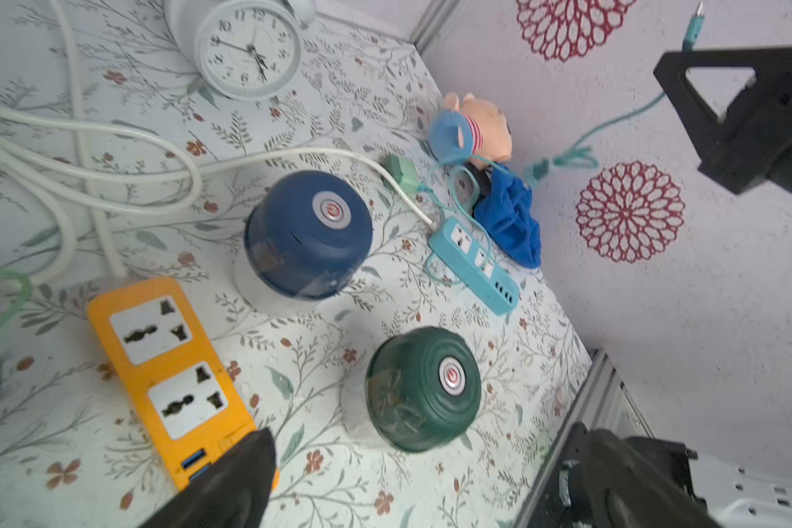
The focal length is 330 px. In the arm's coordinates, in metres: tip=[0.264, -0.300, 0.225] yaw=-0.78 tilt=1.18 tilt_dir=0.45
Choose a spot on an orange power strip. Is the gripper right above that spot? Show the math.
Orange power strip: pixel (171, 370)
Going straight down, the gripper lands at: (245, 478)
Gap right in the picture ≈ -0.066 m
Gap up in the picture ≈ 0.053 m
Picture right, in the arm's axes = (cos(yaw), sin(yaw)) = (cos(-0.78), sin(-0.78)) = (0.711, -0.703)
Picture up, in the arm's axes = (-sin(yaw), cos(yaw)) = (0.703, 0.711)
Move = gap right × picture right + gap up × picture up = -0.066 × (0.711, -0.703) + 0.053 × (0.703, 0.711) = (-0.010, 0.084) m
Goal = tip + move = (0.264, -0.300) + (-0.010, 0.084) = (0.254, -0.216) m
Distance to move = √((-0.010)² + 0.084²) = 0.085 m
Lined up (within 0.02 m)? 0.085 ≥ 0.02, so no
